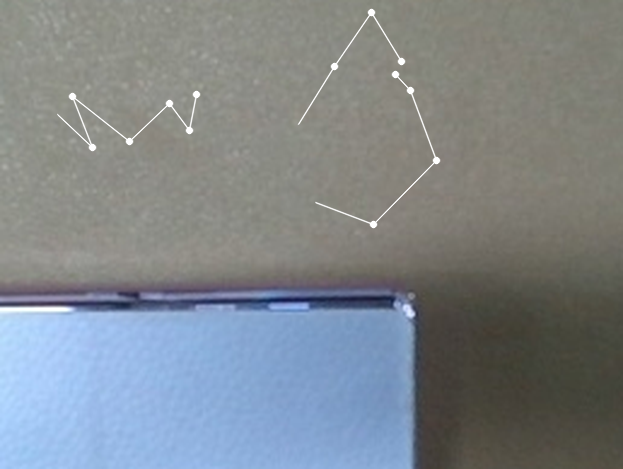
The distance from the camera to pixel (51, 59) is 14.5 cm.
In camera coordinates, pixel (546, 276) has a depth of 14.2 cm.
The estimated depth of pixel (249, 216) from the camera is 14.3 cm.
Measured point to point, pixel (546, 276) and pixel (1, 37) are 9.2 cm apart.
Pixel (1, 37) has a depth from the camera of 14.5 cm.
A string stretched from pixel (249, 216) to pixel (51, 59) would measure 4.0 cm.
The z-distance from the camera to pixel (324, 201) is 14.3 cm.
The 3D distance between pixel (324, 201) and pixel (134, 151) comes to 3.0 cm.
